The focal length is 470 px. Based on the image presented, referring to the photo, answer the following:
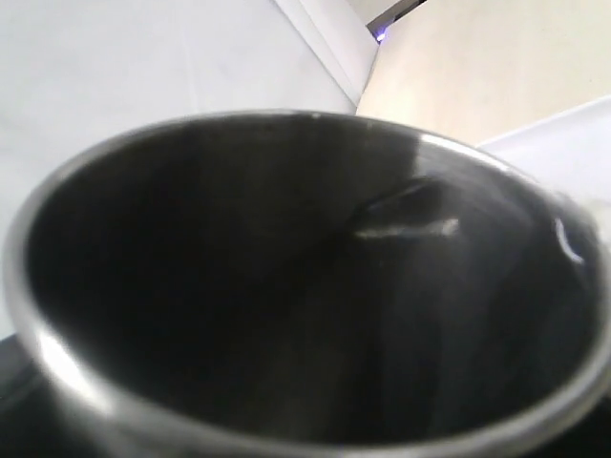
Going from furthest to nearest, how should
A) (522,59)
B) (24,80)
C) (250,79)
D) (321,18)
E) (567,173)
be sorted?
(321,18), (250,79), (522,59), (24,80), (567,173)

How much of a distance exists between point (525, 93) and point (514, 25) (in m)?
0.15

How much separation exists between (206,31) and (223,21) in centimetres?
4.0

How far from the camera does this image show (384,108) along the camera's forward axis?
0.71 m

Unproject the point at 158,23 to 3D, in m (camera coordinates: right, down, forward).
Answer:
(-0.172, -0.219, 0.563)

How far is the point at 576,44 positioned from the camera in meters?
0.47

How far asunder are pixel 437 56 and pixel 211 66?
32.6 centimetres

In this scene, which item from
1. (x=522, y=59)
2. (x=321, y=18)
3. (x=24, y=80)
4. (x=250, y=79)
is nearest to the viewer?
(x=24, y=80)

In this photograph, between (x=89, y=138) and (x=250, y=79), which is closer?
(x=89, y=138)

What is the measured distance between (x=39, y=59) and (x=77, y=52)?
0.134 ft

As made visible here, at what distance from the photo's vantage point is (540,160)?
0.40 metres

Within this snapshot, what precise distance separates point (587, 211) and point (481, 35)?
0.37 meters

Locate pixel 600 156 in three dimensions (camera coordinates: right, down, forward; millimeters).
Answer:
(226, -38, 361)

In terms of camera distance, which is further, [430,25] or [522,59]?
[430,25]

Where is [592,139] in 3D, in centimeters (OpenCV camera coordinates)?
(22.9, -5.4, 37.7)

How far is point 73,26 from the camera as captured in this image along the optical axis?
487mm

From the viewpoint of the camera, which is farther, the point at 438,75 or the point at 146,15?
the point at 438,75

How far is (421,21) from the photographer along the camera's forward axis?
0.82 m

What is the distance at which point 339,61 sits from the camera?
0.78 meters

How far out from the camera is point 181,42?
1.899 feet

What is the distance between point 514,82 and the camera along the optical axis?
1.666ft

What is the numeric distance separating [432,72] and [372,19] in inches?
19.53

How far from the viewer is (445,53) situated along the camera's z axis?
674 mm
